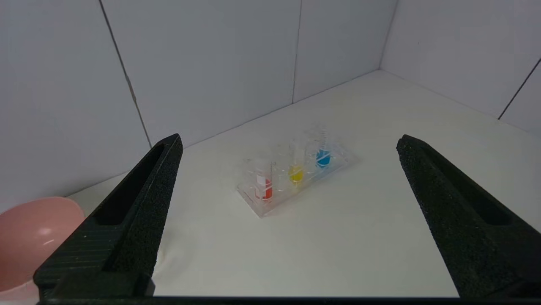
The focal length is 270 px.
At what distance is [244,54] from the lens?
1.917 ft

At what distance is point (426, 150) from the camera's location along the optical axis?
0.105 metres

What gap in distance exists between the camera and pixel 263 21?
22.35 inches

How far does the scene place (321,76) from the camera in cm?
77.9

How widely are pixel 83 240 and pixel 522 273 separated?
4.11 inches

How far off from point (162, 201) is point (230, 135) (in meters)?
0.566

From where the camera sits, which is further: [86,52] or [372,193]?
[372,193]

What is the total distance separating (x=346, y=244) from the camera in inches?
18.01

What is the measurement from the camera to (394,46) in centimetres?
86.3

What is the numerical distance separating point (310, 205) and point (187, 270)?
24.1 centimetres

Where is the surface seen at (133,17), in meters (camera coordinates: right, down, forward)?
(-0.210, -0.209, 0.424)

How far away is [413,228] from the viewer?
1.570ft

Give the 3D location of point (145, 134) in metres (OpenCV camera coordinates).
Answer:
(-0.247, -0.032, 0.551)

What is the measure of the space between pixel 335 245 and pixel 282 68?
1.410 ft

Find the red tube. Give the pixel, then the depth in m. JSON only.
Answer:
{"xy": [266, 191], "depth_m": 0.472}

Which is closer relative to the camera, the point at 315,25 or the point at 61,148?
the point at 61,148

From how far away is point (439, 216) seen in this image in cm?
9.0

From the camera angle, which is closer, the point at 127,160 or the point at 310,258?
the point at 310,258
